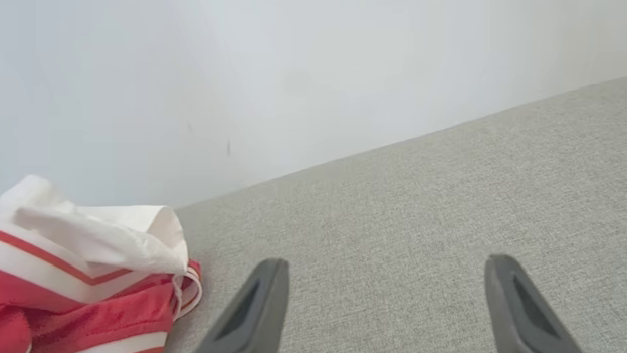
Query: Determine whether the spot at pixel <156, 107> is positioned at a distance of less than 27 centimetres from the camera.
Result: No.
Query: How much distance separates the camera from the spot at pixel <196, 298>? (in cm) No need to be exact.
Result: Approximately 31 centimetres.
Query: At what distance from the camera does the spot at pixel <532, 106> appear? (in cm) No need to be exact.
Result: Approximately 45 centimetres.
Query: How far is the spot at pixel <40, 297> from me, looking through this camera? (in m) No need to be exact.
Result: Approximately 0.21 metres.
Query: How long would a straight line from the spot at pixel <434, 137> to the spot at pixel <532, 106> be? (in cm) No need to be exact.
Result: Approximately 10 centimetres.
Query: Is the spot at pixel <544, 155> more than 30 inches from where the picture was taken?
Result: No.
